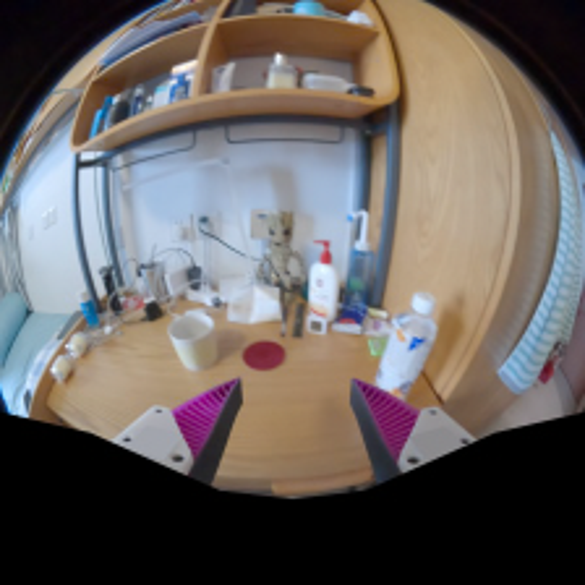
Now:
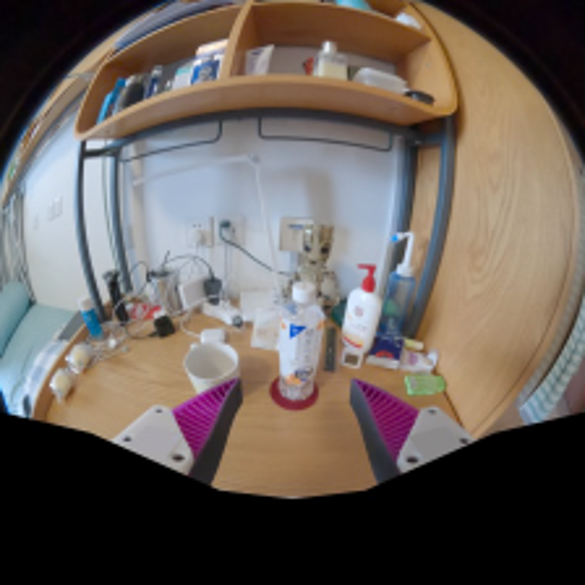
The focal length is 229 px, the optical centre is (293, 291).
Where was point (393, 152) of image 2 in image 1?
[347, 143]
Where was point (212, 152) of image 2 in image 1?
[189, 157]
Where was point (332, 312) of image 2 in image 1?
[301, 289]
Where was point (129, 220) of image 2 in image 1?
[119, 222]
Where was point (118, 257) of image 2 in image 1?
[110, 255]
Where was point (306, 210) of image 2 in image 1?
[273, 201]
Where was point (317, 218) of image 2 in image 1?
[282, 207]
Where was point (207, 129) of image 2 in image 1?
[183, 138]
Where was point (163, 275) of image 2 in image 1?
[151, 266]
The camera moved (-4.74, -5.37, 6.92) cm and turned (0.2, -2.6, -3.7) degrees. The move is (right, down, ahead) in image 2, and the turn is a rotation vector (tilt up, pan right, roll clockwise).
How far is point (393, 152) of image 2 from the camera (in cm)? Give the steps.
Match in image 1: (347, 143)
Lens distortion: too large to triangulate
Estimated depth ≈ 49.8 cm
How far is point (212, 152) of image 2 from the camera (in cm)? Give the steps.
Match in image 1: (189, 157)
Lens distortion: too large to triangulate
Estimated depth ≈ 48.9 cm
